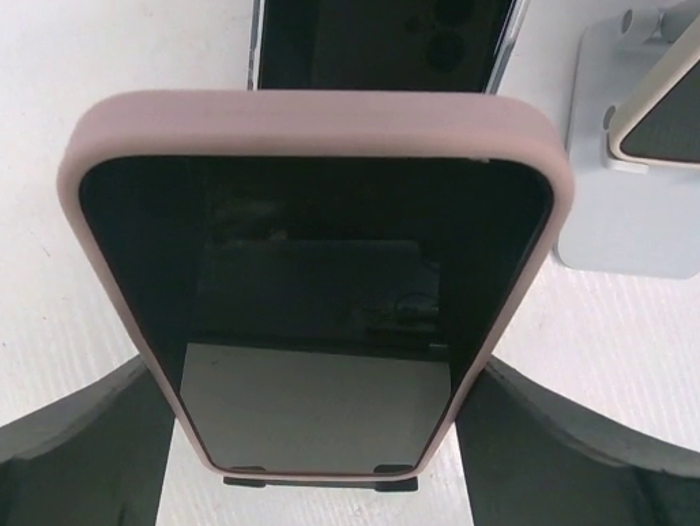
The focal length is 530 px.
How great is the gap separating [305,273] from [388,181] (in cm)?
2.5

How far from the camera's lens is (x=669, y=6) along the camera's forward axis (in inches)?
9.64

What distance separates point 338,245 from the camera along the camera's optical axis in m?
0.085

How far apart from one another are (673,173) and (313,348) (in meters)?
0.209

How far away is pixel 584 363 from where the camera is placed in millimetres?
251

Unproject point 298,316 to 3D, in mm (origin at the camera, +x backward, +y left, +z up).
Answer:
(-101, 10, -10)

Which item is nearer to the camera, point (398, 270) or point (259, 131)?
point (259, 131)

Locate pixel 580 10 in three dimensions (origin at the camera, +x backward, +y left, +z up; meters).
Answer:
(-0.246, -0.102, 0.112)

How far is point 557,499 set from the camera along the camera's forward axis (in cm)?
8.0

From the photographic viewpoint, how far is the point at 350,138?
68 millimetres

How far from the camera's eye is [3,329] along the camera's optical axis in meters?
0.252

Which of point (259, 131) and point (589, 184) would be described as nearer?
point (259, 131)

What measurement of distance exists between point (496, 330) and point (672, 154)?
139 millimetres

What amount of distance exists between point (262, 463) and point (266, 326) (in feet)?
0.269

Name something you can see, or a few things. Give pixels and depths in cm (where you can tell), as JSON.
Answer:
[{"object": "white stand", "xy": [647, 175]}, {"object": "pink-cased phone", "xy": [313, 270], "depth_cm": 9.0}]

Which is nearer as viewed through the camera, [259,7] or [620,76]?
[259,7]

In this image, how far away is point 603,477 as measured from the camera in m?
0.067

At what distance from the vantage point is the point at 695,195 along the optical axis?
0.244m
